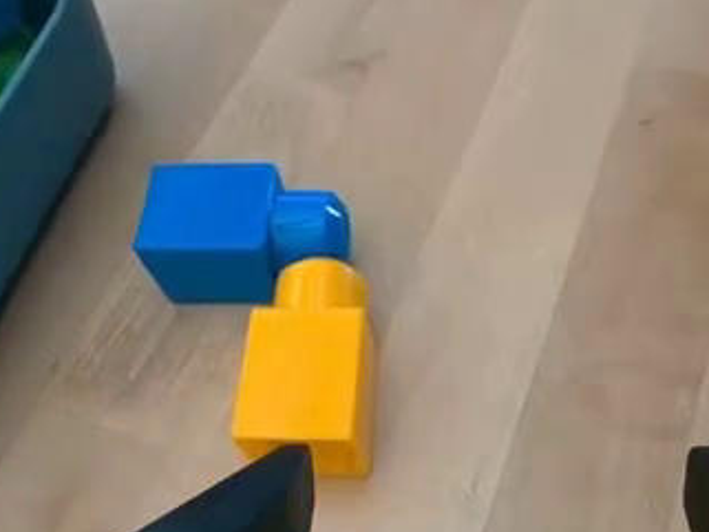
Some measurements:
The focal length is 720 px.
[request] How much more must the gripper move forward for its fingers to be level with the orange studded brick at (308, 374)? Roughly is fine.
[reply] about 8 centimetres
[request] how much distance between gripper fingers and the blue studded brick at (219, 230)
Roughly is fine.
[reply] about 13 centimetres
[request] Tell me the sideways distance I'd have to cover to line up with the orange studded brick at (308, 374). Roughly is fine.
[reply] left: 4 centimetres
